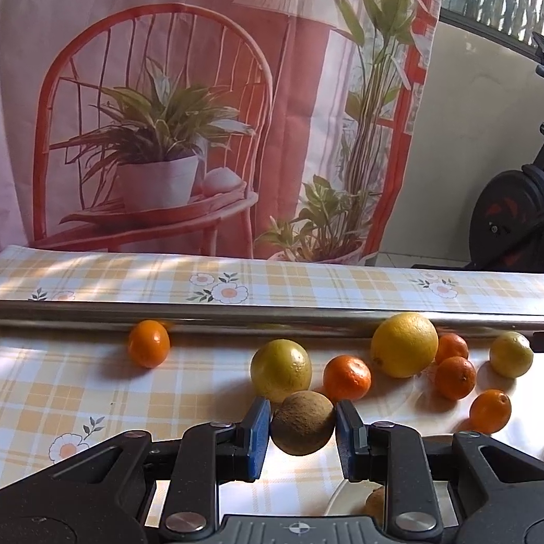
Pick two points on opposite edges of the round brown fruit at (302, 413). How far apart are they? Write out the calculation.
True size ≈ 2.6 cm
Edges: (301, 456), (304, 390)
Apparent size = sqrt((304 - 301)^2 + (456 - 390)^2) = 66 px
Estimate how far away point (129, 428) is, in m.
0.26
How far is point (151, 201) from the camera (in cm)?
58.2
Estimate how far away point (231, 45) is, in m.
0.51
